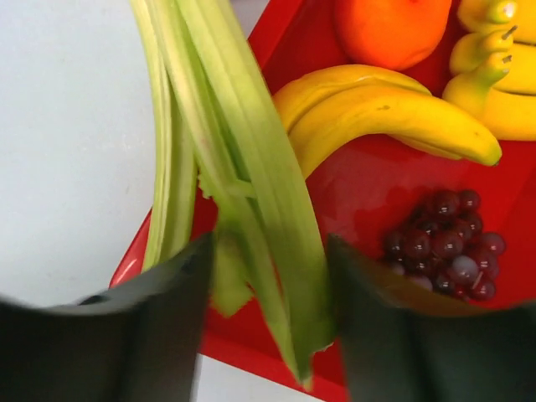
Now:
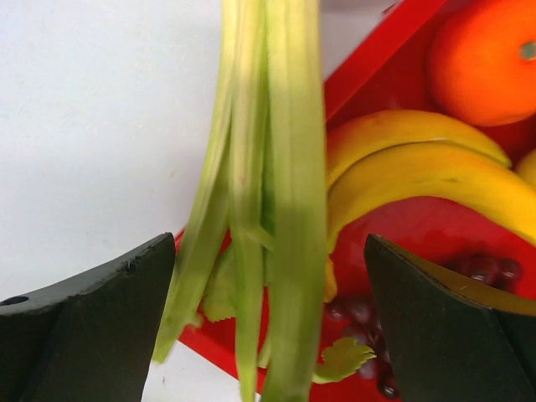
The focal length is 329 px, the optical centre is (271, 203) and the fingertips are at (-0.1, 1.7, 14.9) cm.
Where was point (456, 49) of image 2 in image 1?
[354, 3]
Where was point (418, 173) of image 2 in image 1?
[353, 109]
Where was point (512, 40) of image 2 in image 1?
out of view
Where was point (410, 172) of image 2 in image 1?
[346, 109]
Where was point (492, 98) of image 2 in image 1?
[398, 37]
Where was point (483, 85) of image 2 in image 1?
[386, 27]
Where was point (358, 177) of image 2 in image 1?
[303, 128]
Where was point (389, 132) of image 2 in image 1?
[317, 82]
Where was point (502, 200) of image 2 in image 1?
[435, 117]
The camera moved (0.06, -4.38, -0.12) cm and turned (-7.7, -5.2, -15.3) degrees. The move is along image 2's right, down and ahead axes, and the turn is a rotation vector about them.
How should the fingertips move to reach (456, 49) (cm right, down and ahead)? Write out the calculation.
Match in image 1: (354, 3)
Lens distortion: small
Without the rotation = (354, 3) rotated by (7.7, 5.2, 15.3) degrees = (460, -33)
Parallax in y = -33 − 49 = -82 px
Pixels from centre = -33 − 203 = -236 px
Depth = (focal length × move down − pixels from centre × move ahead) ÷ parallax = (329 × (-4.38) − (-236) × (-0.12)) ÷ (-82) = (-1441.02 − 28.32) ÷ (-82) = -1469.34 ÷ (-82) = 17.9 cm
Right of the camera ≈ 10.2 cm
Down from the camera ≈ -8.5 cm
From the fingertips = (right, down, depth) − fingertips = (10.2, -8.5, 17.9) − (-0.1, 1.7, 14.9) = (10.3, -10.2, 3.0) cm
If I closed now, would that point be between the fingertips? no
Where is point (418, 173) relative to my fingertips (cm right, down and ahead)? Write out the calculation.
Match in image 1: (353, 109)
Lens distortion: small
Without the rotation = (353, 109) rotated by (7.7, 5.2, 15.3) degrees = (420, 87)
Parallax in y = 87 − 173 = -86 px
Pixels from centre = 87 − 203 = -116 px
Depth = (focal length × move down − pixels from centre × move ahead) ÷ parallax = (329 × (-4.38) − (-116) × (-0.12)) ÷ (-86) = (-1441.02 − 13.92) ÷ (-86) = -1454.94 ÷ (-86) = 16.9 cm
Right of the camera = (x − centre x) × depth ÷ focal length = (418 − 271) × 16.9 ÷ 329 = 7.6 cm
Down from the camera = (y − centre y) × depth ÷ focal length = (173 − 203) × 16.9 ÷ 329 = -1.5 cm
From the fingertips = (right, down, depth) − fingertips = (7.6, -1.5, 16.9) − (-0.1, 1.7, 14.9) = (7.7, -3.2, 2.0) cm
If I closed now, would that point be between the fingertips? no
